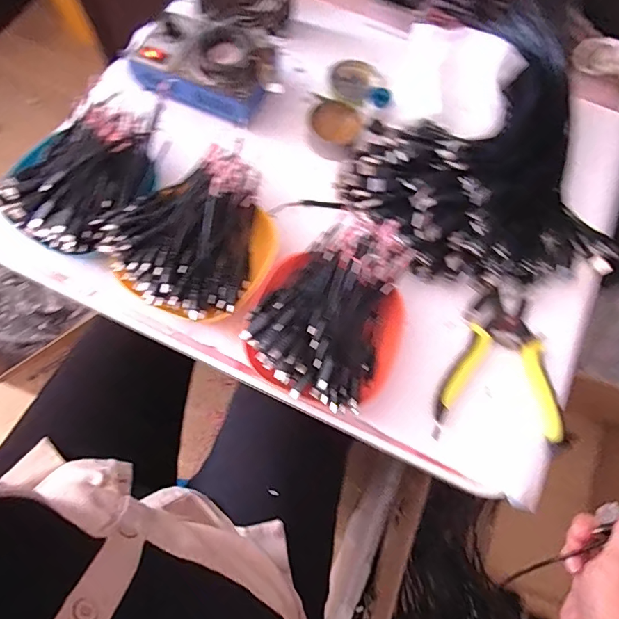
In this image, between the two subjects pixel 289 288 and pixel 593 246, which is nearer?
pixel 289 288

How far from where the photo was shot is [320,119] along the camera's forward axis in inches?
19.85

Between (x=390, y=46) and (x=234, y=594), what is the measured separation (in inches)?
24.74

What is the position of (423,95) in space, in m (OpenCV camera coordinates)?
(0.137, -0.256, 0.530)

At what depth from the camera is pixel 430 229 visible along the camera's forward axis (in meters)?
0.434

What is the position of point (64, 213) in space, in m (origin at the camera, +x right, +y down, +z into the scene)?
(-0.229, -0.089, 0.414)

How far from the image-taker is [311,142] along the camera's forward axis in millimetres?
508

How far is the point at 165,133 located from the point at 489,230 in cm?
34.7

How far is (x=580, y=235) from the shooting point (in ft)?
1.558

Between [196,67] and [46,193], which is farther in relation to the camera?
[196,67]

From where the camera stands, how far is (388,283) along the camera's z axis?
0.414m

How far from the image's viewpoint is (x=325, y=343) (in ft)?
1.237

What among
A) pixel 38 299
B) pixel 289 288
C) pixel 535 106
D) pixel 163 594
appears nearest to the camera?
pixel 163 594

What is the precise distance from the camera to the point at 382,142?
494mm

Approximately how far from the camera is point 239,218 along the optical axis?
1.433 ft

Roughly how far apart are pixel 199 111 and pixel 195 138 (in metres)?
0.039

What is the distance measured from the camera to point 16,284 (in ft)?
2.456

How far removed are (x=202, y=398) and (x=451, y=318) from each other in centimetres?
61.3

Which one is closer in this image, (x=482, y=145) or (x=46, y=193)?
(x=46, y=193)

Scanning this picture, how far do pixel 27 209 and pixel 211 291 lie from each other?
0.621 ft

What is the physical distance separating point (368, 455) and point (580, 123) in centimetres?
65.7

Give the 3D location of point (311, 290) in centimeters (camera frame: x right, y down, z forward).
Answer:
(0.2, -1.7, 39.5)

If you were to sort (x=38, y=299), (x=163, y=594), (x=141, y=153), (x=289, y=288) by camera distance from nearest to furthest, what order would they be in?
1. (x=163, y=594)
2. (x=289, y=288)
3. (x=141, y=153)
4. (x=38, y=299)
